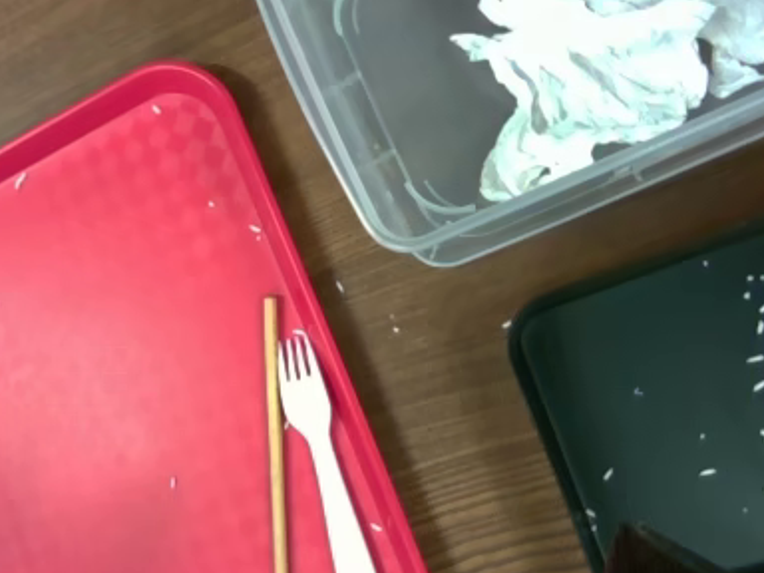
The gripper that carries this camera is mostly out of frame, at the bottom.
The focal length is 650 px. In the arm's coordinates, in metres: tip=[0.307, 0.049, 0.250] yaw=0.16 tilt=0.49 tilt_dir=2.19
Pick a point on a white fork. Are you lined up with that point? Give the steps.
White fork: pixel (307, 404)
Spot straight below the gripper: (408, 384)
Gap right in the picture ≈ -0.054 m
Gap up in the picture ≈ -0.010 m
Picture right, in the arm's axes = (cos(yaw), sin(yaw)) = (cos(0.16), sin(0.16)) = (0.987, 0.159)
Picture up, in the arm's axes = (-sin(yaw), cos(yaw)) = (-0.159, 0.987)
Move = gap right × picture right + gap up × picture up = -0.054 × (0.987, 0.159) + (-0.010) × (-0.159, 0.987) = (-0.052, -0.018) m
New position = tip + move = (0.307, 0.049) + (-0.052, -0.018) = (0.255, 0.031) m
Length of the move = √((-0.052)² + (-0.018)²) = 0.055 m
Lined up (within 0.02 m)? 0.055 ≥ 0.02, so no
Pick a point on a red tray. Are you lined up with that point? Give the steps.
Red tray: pixel (54, 289)
Spot straight below the gripper: (408, 384)
Gap right in the picture ≈ -0.216 m
Gap up in the picture ≈ 0.054 m
Picture right, in the arm's axes = (cos(yaw), sin(yaw)) = (cos(0.16), sin(0.16)) = (0.987, 0.159)
Picture up, in the arm's axes = (-sin(yaw), cos(yaw)) = (-0.159, 0.987)
Move = gap right × picture right + gap up × picture up = -0.216 × (0.987, 0.159) + 0.054 × (-0.159, 0.987) = (-0.222, 0.019) m
New position = tip + move = (0.307, 0.049) + (-0.222, 0.019) = (0.085, 0.068) m
Length of the move = √((-0.222)² + 0.019²) = 0.223 m
Lined up (within 0.02 m)? 0.223 ≥ 0.02, so no
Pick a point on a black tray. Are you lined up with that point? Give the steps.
Black tray: pixel (633, 345)
Spot straight below the gripper: (408, 384)
Gap right in the picture ≈ 0.111 m
Gap up in the picture ≈ 0.023 m
Picture right, in the arm's axes = (cos(yaw), sin(yaw)) = (cos(0.16), sin(0.16)) = (0.987, 0.159)
Picture up, in the arm's axes = (-sin(yaw), cos(yaw)) = (-0.159, 0.987)
Move = gap right × picture right + gap up × picture up = 0.111 × (0.987, 0.159) + 0.023 × (-0.159, 0.987) = (0.106, 0.040) m
New position = tip + move = (0.307, 0.049) + (0.106, 0.040) = (0.413, 0.089) m
Length of the move = √(0.106² + 0.040²) = 0.113 m
Lined up (within 0.02 m)? 0.113 ≥ 0.02, so no
